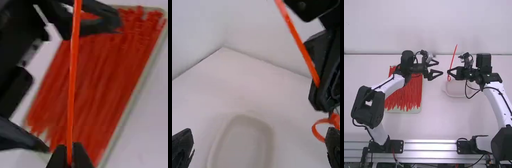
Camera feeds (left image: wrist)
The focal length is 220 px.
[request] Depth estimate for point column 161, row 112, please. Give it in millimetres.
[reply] Somewhere near 363 millimetres.
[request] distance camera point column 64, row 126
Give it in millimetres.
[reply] Close to 475 millimetres.
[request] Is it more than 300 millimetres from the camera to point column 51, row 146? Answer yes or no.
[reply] Yes
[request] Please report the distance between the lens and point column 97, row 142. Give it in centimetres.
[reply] Roughly 41.1 centimetres from the viewpoint.
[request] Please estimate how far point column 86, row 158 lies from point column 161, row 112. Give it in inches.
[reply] ~12.2 inches
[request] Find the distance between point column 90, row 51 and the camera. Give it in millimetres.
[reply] About 492 millimetres from the camera.
